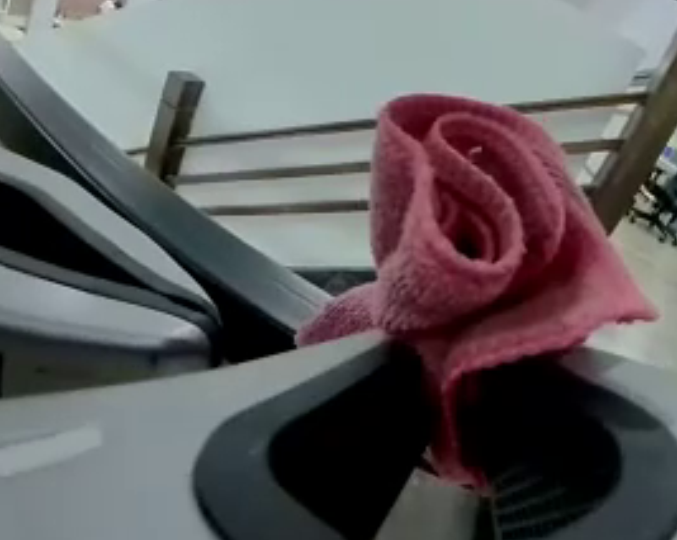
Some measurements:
1. Give me the depth of the spot at (335, 173). A rough figure will do. Reply in plain English.
The z-distance from the camera to the spot at (335, 173) is 1.5 metres.
2. Check which of the pink cloth located at (475, 224) and the spot at (282, 21) is farther from the camera. Reply in plain English.
Between the pink cloth located at (475, 224) and the spot at (282, 21), the greater distance from the camera belongs to the spot at (282, 21).
3. Find how much deeper the spot at (193, 69) is than the spot at (594, 133) in this image. A rough figure will do. Reply in plain English.
The distance from the camera to the spot at (193, 69) exceeds that to the spot at (594, 133) by 0.6 metres.
4. Give me the range from the camera to the spot at (204, 105). A rough figure will do. Reply in plain English.
In camera coordinates, the spot at (204, 105) has a depth of 1.7 metres.
5. Would you say the spot at (442, 186) is behind the spot at (214, 107), depth-wise, from the camera's view? Answer yes or no.
no
6. Now find how far the spot at (442, 186) is from the spot at (594, 133). A rough figure will do. Reply in plain English.
The straight-line distance between the spot at (594, 133) and the spot at (442, 186) is 1.4 metres.
7. Please determine how far apart the spot at (282, 21) and the pink cloth located at (475, 224) are. A rough figure will do. Reply in plain English.
The spot at (282, 21) and the pink cloth located at (475, 224) are 1.7 metres apart.
